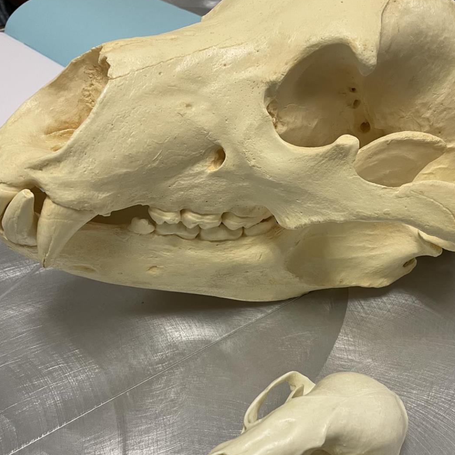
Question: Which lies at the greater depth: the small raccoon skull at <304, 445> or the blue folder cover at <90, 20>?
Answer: blue folder cover

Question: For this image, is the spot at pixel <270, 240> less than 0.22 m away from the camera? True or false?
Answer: False.

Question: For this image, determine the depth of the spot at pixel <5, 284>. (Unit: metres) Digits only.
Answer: 0.512

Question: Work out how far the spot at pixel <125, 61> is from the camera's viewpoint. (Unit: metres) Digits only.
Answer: 0.400

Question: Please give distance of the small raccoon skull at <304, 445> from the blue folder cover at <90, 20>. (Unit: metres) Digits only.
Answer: 0.436

